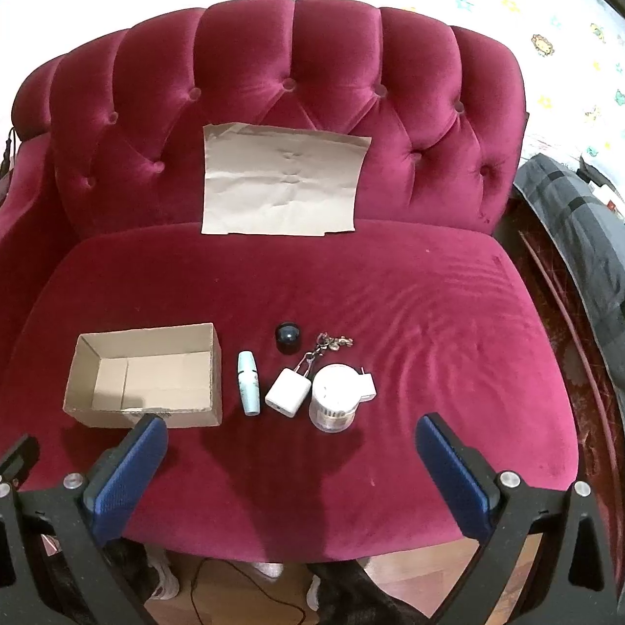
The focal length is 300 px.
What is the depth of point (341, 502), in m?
0.319
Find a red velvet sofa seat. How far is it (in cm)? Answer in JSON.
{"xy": [94, 244], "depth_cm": 57.4}
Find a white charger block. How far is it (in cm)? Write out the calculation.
Position in the image: (289, 390)
Opposite edges: (277, 410), (299, 374)
Size in the image = sqrt((299 - 277)^2 + (410 - 374)^2) = 42 px
Physical size: about 5.5 cm
Distance = focal length * physical size / size in the image = 300 * 5.5 / 42 = 39.3 cm
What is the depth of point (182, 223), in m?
0.606
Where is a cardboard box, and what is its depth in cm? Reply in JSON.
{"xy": [165, 372], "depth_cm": 40.2}
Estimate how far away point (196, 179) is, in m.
0.540
